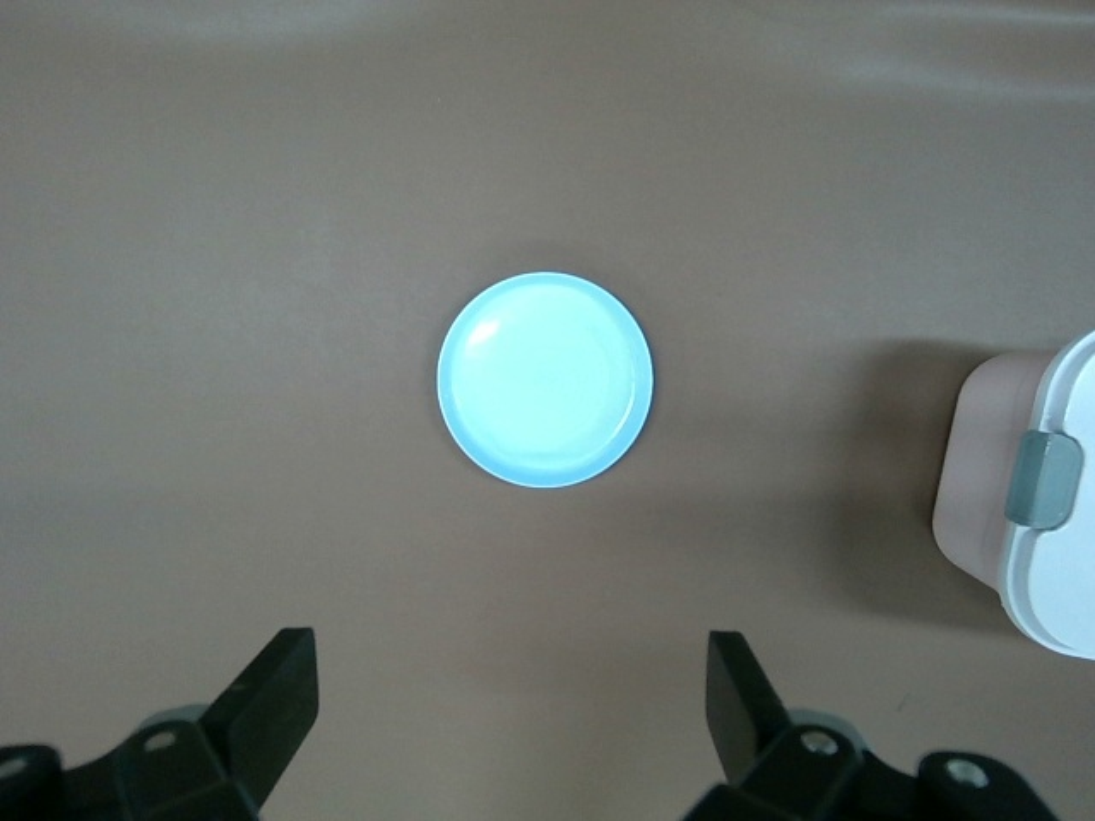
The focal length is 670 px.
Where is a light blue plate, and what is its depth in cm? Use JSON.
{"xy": [544, 380], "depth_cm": 58.6}
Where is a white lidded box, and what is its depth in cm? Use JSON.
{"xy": [1063, 512], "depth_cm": 44.3}
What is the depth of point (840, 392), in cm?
59.3
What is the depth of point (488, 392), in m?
0.59
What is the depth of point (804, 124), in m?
0.57
